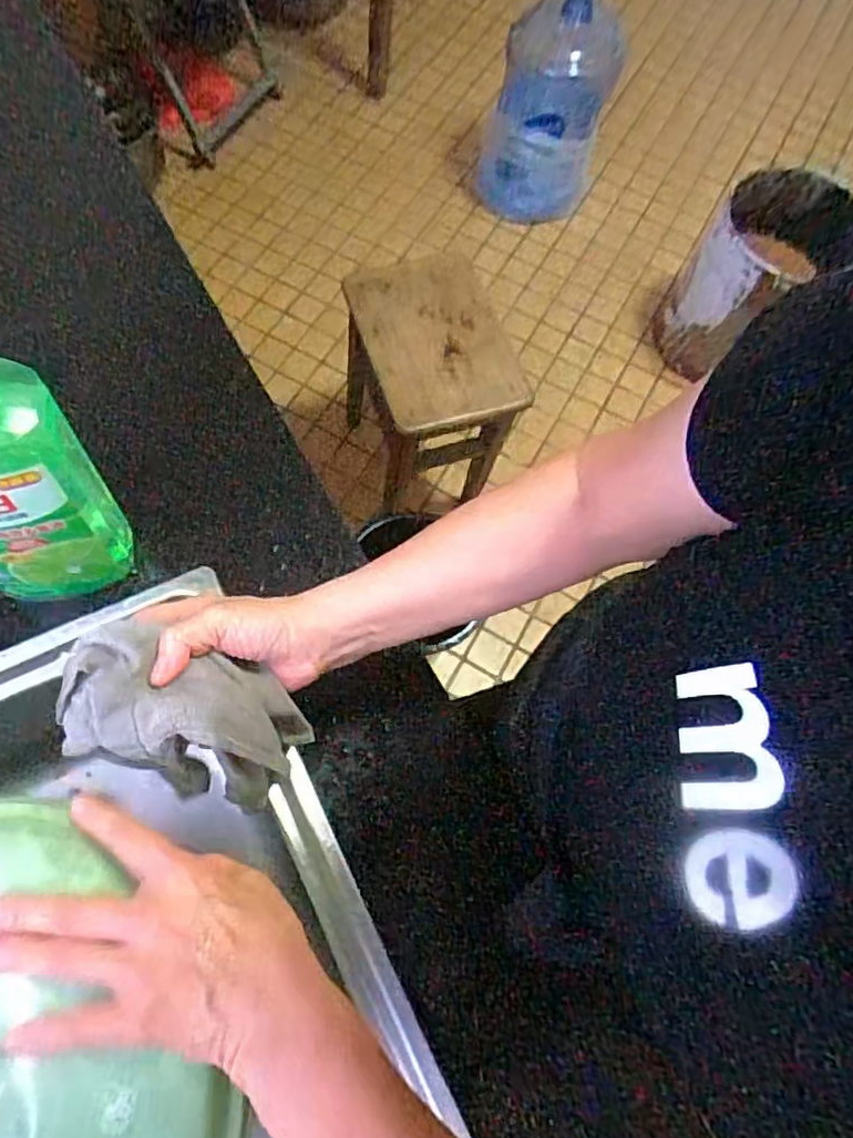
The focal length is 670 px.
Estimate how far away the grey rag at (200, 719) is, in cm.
39.7
